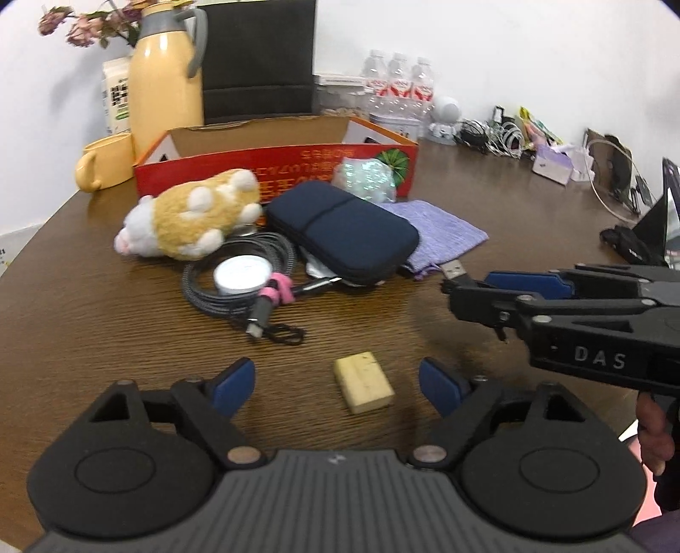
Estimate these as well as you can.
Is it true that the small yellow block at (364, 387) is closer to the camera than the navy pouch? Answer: Yes.
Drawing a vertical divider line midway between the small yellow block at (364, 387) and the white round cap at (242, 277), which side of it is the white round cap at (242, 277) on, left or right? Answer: Left.
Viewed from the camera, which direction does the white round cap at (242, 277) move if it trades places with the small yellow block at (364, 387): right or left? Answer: Right.
